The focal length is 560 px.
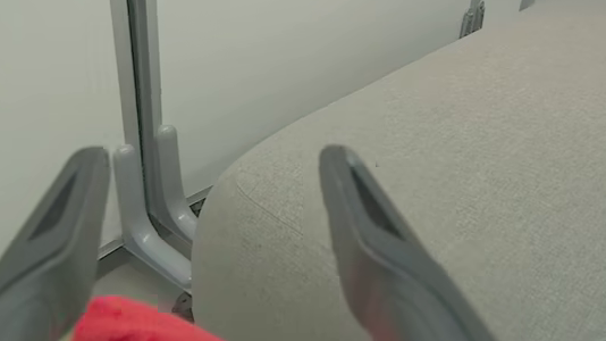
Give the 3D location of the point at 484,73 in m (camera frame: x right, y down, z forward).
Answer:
(0.238, -0.129, 0.754)

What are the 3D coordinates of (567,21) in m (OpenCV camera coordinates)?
(0.453, -0.258, 0.985)

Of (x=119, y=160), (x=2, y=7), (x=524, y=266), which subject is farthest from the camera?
(x=119, y=160)

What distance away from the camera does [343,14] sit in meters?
1.094

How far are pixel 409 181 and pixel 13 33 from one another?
46.4 centimetres

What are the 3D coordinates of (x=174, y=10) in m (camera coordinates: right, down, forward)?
(-0.182, -0.228, 0.760)

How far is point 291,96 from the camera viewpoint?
1.073m

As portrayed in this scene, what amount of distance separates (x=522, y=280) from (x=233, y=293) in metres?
0.273

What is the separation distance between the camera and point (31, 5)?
591mm

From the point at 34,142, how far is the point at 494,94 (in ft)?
1.879

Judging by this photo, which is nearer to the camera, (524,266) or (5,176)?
(524,266)

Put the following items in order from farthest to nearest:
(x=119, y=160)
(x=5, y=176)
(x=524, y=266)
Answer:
(x=119, y=160), (x=5, y=176), (x=524, y=266)

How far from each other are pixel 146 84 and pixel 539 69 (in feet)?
1.756

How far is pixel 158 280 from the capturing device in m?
0.898

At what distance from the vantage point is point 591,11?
1065 millimetres

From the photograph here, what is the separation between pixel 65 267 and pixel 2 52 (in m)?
0.611

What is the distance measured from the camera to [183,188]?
0.940 metres

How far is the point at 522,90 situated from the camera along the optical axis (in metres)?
0.702

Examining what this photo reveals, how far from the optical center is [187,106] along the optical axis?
86.6cm

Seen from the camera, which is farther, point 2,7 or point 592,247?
point 2,7

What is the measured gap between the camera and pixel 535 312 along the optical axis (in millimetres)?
434

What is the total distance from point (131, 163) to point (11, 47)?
0.266m

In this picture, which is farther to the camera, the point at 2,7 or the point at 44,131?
the point at 44,131
